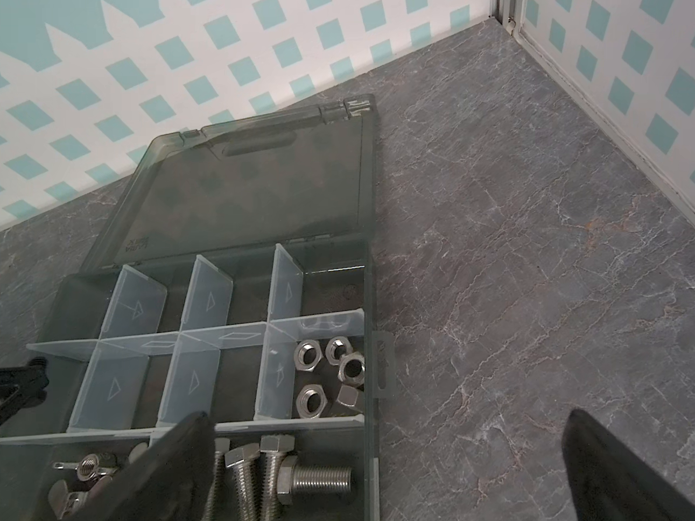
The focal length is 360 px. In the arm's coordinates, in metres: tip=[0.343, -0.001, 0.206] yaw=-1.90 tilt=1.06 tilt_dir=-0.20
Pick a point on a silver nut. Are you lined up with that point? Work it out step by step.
Silver nut: pixel (352, 362)
Going straight down, the gripper lands at: (443, 465)
Offset right in the picture ~ -0.063 m
Offset up in the picture ~ 0.063 m
Picture right, in the arm's axes = (cos(yaw), sin(yaw)) = (cos(-1.90), sin(-1.90)) = (-0.323, -0.946)
Picture up, in the arm's axes = (-sin(yaw), cos(yaw)) = (0.946, -0.323)
Move = offset right * picture right + offset up * picture up = -0.063 * (-0.323, -0.946) + 0.063 * (0.946, -0.323) = (0.080, 0.039) m
Goal = tip + move = (0.343, -0.001) + (0.080, 0.039) = (0.423, 0.038) m
Distance to move = sqrt(0.080**2 + 0.039**2) = 0.089 m
Lined up (within 0.02 m)? 0.089 >= 0.02, so no
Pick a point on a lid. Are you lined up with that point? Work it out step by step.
Lid: pixel (269, 178)
Going straight down, the gripper lands at: (443, 465)
Offset right in the picture ~ -0.174 m
Offset up in the picture ~ 0.264 m
Picture right, in the arm's axes = (cos(yaw), sin(yaw)) = (cos(-1.90), sin(-1.90)) = (-0.323, -0.946)
Picture up, in the arm's axes = (-sin(yaw), cos(yaw)) = (0.946, -0.323)
Move = offset right * picture right + offset up * picture up = -0.174 * (-0.323, -0.946) + 0.264 * (0.946, -0.323) = (0.306, 0.079) m
Goal = tip + move = (0.343, -0.001) + (0.306, 0.079) = (0.649, 0.078) m
Distance to move = sqrt(0.306**2 + 0.079**2) = 0.316 m
Lined up (within 0.02 m)? 0.316 >= 0.02, so no
